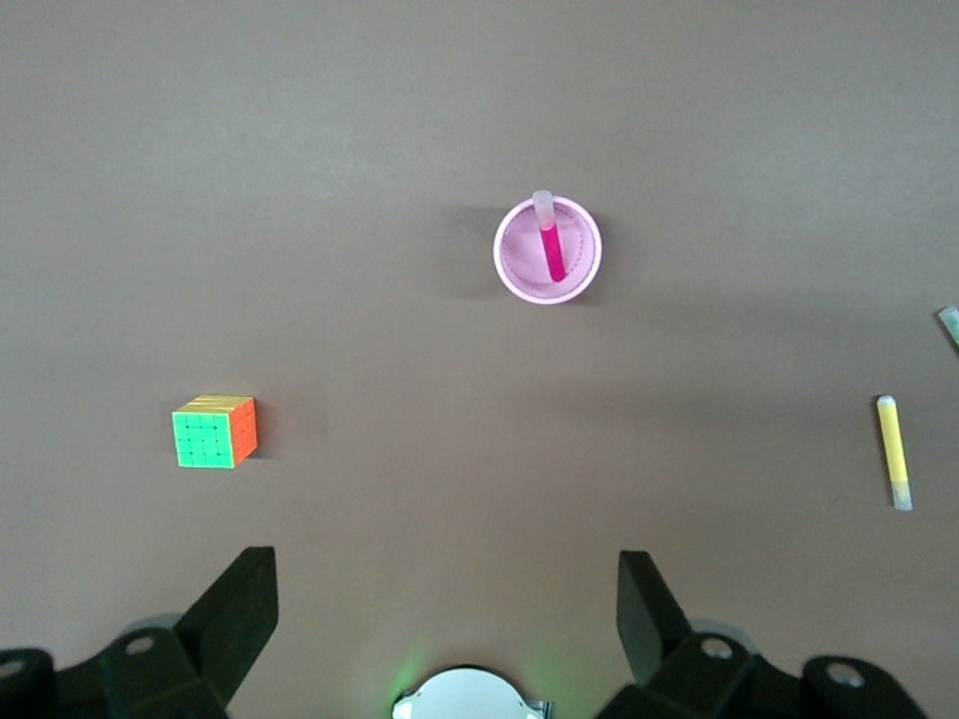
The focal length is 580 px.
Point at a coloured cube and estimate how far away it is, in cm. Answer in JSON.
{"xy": [215, 427], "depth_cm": 58.0}
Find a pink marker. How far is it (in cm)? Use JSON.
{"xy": [541, 198], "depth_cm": 46.7}
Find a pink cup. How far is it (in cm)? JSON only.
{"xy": [517, 247], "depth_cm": 57.3}
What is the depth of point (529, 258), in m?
0.576
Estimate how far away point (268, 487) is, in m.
0.658
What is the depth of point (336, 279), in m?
0.596
